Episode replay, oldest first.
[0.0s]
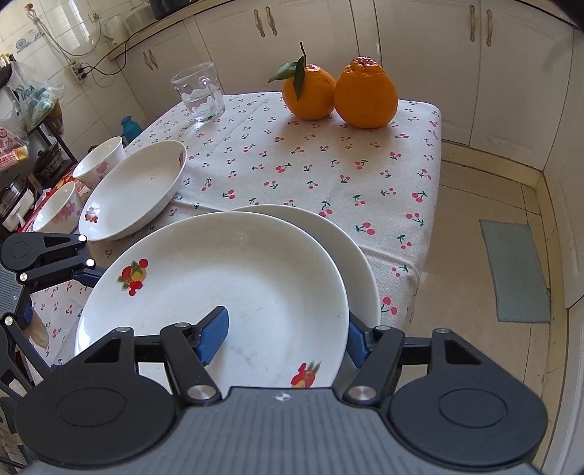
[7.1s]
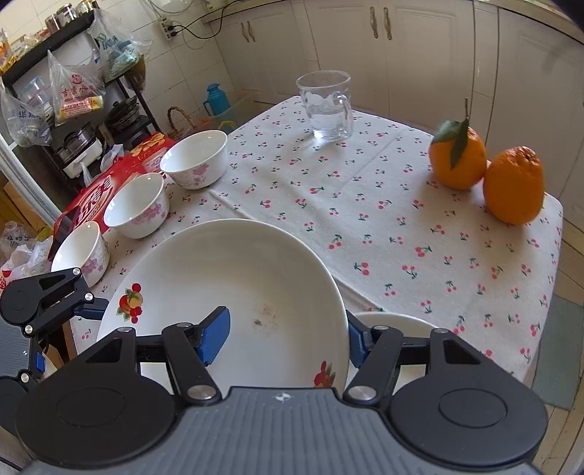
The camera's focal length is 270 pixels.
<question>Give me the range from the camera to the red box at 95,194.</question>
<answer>About 57.7 cm</answer>
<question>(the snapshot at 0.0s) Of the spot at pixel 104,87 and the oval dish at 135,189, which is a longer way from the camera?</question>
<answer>The spot at pixel 104,87</answer>
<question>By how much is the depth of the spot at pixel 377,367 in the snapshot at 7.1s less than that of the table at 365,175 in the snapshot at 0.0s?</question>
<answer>19.2 cm</answer>
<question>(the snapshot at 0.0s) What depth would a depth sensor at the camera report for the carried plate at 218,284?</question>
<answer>About 16.8 cm</answer>
